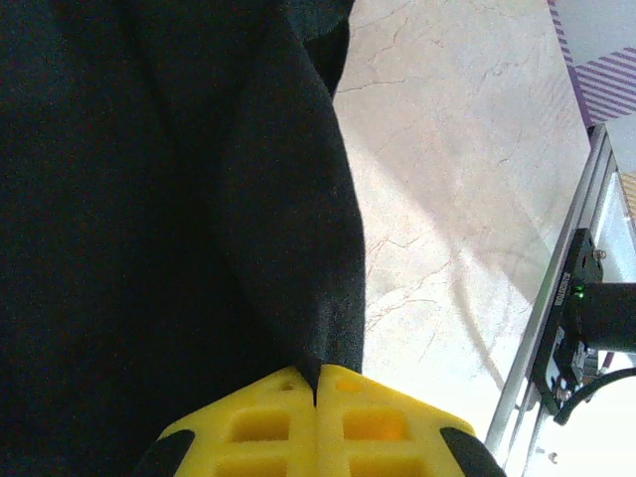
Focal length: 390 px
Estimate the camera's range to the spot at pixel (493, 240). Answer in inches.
11.5 in
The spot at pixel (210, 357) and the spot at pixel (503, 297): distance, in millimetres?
245 mm
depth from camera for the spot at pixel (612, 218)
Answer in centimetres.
52.5 cm
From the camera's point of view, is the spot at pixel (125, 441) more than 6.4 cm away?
yes
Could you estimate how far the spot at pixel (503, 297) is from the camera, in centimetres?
29.4 cm
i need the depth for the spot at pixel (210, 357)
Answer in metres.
0.126 m
